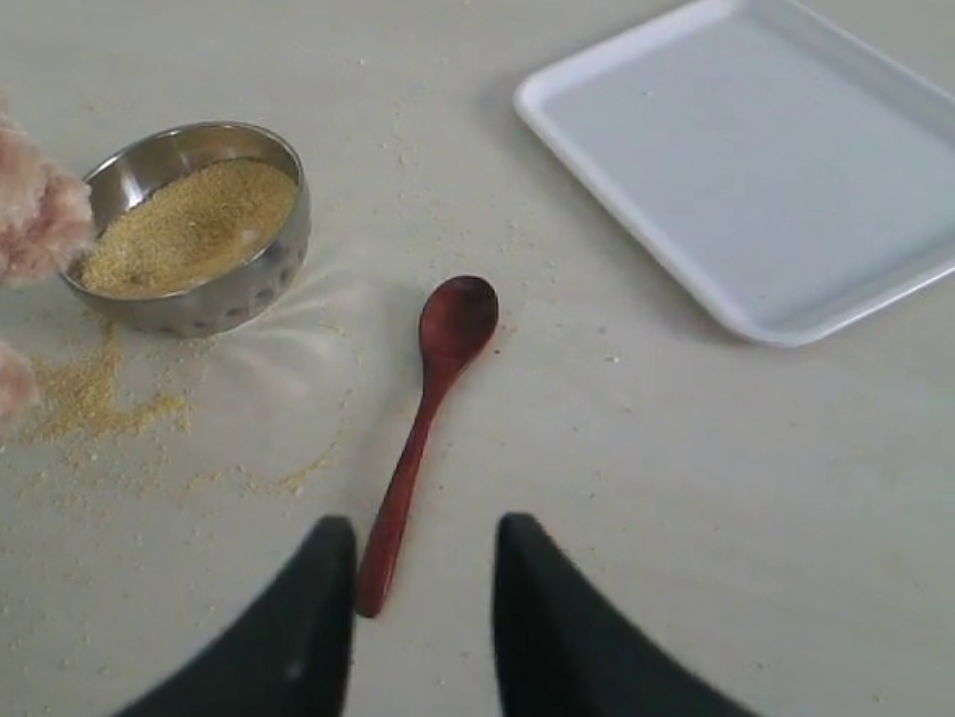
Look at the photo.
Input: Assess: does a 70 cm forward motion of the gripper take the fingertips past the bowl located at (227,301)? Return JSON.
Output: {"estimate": true}
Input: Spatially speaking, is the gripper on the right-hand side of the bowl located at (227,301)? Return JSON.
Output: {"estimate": true}
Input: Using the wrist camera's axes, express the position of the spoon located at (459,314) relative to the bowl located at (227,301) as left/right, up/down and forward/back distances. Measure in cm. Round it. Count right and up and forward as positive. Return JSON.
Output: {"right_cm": 12, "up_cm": -1, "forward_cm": 2}
